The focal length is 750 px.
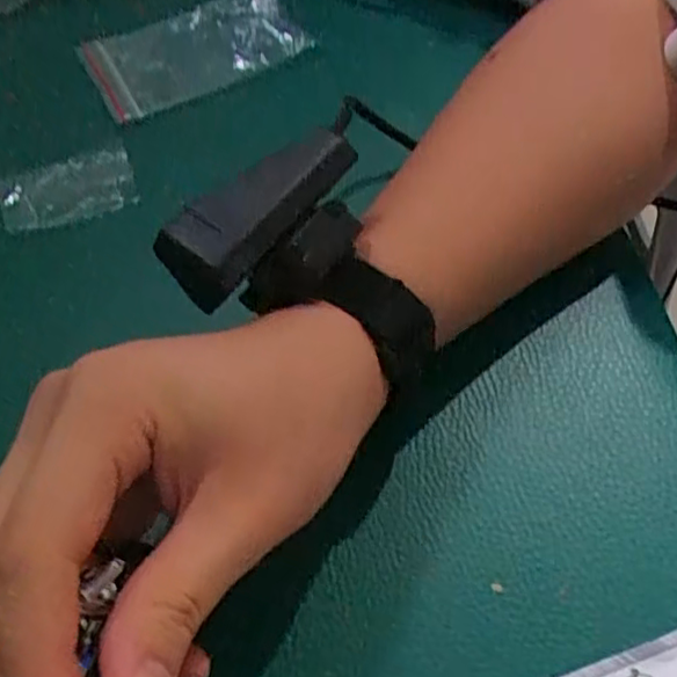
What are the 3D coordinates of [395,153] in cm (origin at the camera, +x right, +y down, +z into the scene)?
(2.8, -9.2, 37.1)

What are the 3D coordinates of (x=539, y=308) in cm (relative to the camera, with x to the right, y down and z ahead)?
(8.7, -1.3, 32.2)

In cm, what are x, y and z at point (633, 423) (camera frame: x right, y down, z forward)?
(11.7, 3.4, 29.6)

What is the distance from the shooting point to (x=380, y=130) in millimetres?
357

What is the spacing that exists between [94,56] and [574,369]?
12.60 inches

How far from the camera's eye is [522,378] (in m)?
0.31

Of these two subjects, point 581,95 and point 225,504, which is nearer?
point 225,504

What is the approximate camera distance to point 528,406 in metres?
0.30

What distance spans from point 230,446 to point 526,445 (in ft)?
0.46

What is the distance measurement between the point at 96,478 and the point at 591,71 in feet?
0.96

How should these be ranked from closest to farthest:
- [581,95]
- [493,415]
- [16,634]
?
[16,634] < [493,415] < [581,95]

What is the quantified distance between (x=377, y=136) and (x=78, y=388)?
0.708 ft

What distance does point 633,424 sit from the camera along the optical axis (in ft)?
0.97

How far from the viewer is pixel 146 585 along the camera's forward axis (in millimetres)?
183

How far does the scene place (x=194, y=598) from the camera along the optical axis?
0.618ft

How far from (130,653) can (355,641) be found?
0.11 metres

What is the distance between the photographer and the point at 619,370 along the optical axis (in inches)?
12.05

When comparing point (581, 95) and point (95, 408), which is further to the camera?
point (581, 95)

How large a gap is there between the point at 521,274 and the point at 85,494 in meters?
0.34

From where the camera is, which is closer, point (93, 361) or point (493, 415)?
point (93, 361)

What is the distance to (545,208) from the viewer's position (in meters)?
0.42

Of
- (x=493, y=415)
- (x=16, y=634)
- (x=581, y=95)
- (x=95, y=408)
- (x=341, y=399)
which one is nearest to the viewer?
(x=16, y=634)

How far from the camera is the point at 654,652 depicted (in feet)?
0.80
